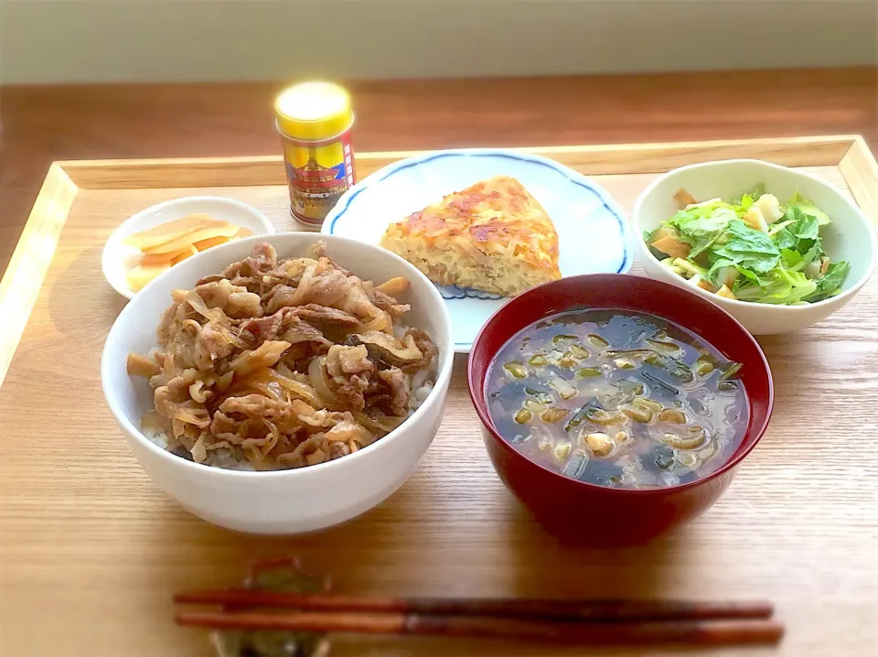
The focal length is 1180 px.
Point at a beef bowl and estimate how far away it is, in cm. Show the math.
Pixel: (282, 381)
Endpoints: (109, 405), (452, 353)
Span in pixels = sqrt((452 - 109)**2 + (405 - 353)**2) = 347 px
True span ~ 13.9 cm
Distance from the camera = focal length * true span / span in pixels = 1180 * 13.9 / 347 = 47.3 cm
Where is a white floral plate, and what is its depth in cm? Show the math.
Pixel: (465, 167)
Endpoints: (338, 200), (629, 231)
Span in pixels = sqrt((629 - 338)**2 + (231 - 200)**2) = 293 px
True span ~ 16.0 cm
Distance from the camera = focal length * true span / span in pixels = 1180 * 16.0 / 293 = 64.4 cm
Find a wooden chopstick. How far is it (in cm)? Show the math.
Pixel: (497, 625)
Endpoints: (176, 620), (780, 634)
Span in pixels = sqrt((780 - 176)**2 + (634 - 620)**2) = 604 px
True span ~ 22.2 cm
Distance from the camera = focal length * true span / span in pixels = 1180 * 22.2 / 604 = 43.4 cm
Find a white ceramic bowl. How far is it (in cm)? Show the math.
Pixel: (295, 485)
Endpoints: (109, 405), (444, 405)
Span in pixels = 444 - 109 = 335 px
True span ~ 12.8 cm
Distance from the camera = focal length * true span / span in pixels = 1180 * 12.8 / 335 = 45.1 cm
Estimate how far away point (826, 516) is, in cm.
48.5
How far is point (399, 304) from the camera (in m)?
0.52
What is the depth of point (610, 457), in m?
0.45
